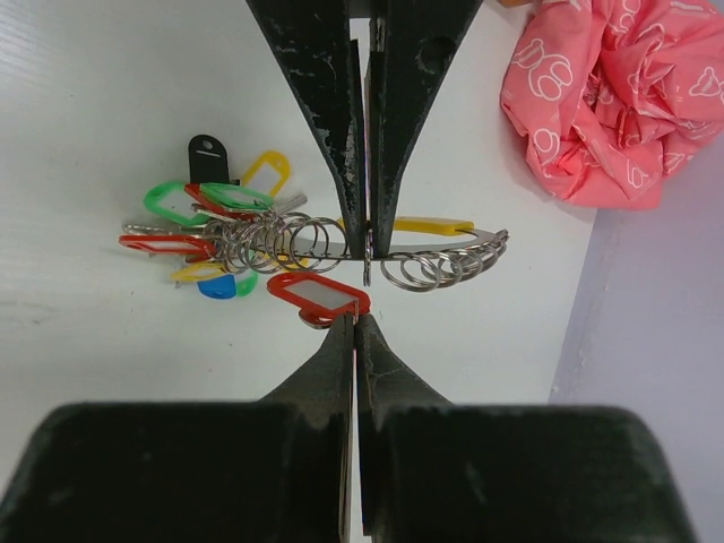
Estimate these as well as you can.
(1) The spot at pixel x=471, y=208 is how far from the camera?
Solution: 43.1 cm
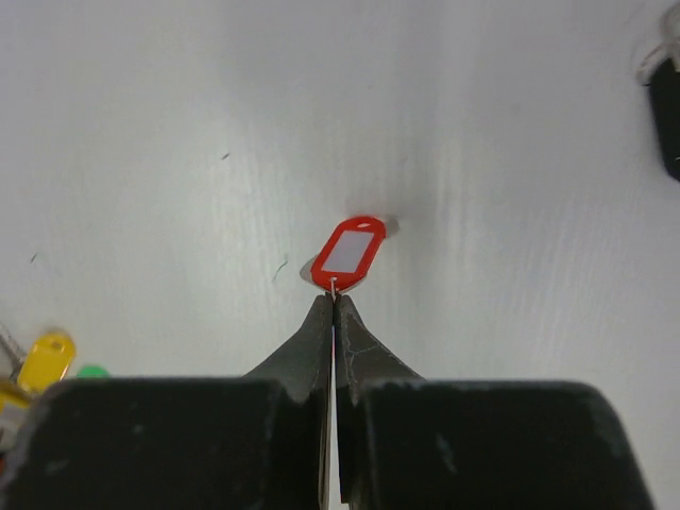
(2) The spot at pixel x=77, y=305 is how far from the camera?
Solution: 22.8 cm
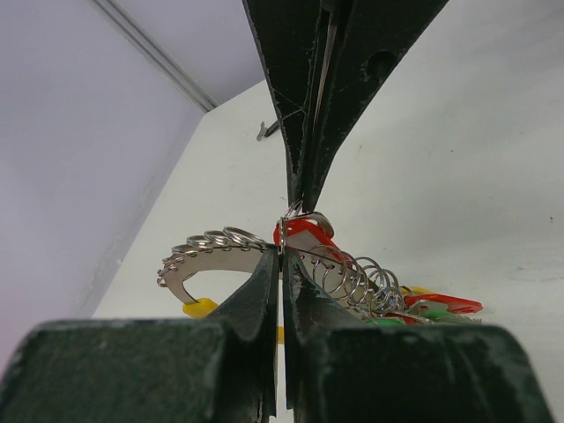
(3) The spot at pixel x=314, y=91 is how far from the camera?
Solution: 10.2 cm
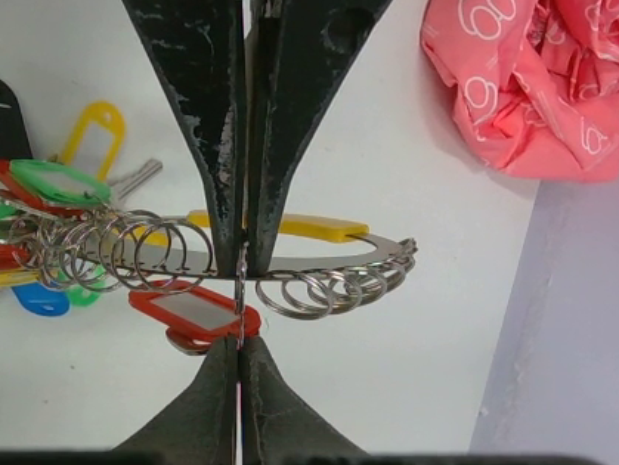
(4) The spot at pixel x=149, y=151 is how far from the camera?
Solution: 28.5 cm
